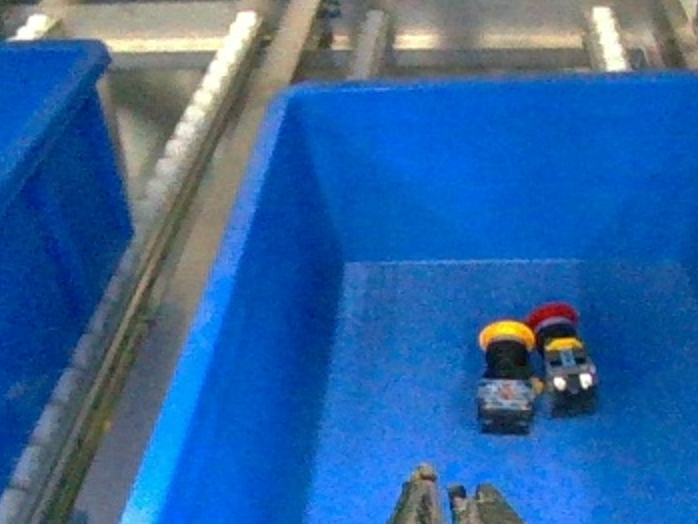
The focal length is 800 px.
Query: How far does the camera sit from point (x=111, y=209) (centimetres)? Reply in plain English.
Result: 69.0 cm from the camera.
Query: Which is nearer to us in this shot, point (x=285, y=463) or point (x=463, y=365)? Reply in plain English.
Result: point (x=285, y=463)
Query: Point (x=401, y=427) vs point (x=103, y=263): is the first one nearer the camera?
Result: yep
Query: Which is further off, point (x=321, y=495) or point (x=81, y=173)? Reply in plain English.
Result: It's point (x=81, y=173).
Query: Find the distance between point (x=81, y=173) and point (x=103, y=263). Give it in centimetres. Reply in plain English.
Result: Best guess: 8.1 cm.
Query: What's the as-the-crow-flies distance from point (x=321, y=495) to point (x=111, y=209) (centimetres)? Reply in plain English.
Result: That's roughly 32.1 cm.
